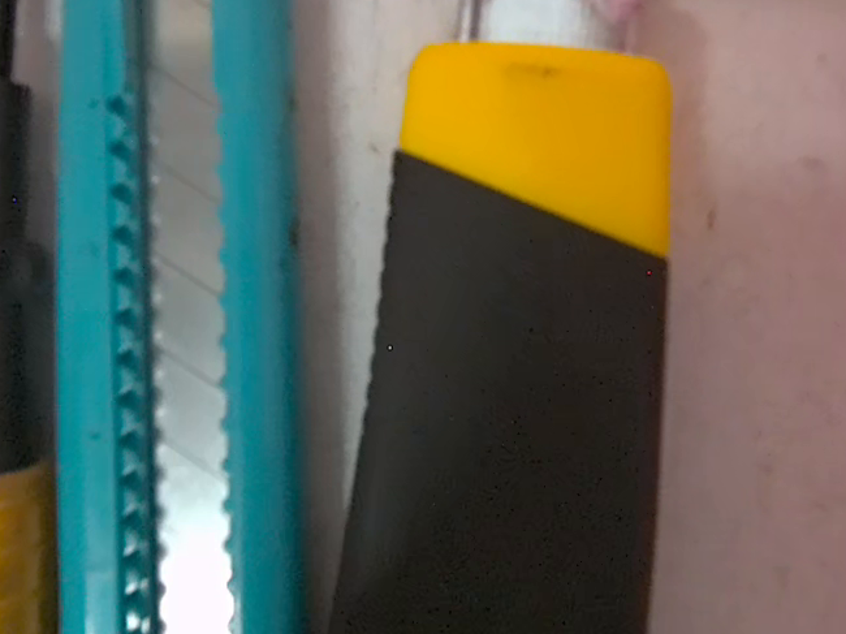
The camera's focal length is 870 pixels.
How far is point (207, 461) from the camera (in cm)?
10.7
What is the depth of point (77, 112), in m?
0.099
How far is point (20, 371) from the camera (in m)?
0.101
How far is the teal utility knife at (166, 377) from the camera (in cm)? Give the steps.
True size ≈ 2.7 cm
Opposite edges: (56, 373), (296, 382)
Size in the image = sqrt((296 - 56)^2 + (382 - 373)^2) = 240 px
Distance from the camera = focal length * true size / size in the image = 870 * 2.7 / 240 = 9.8 cm
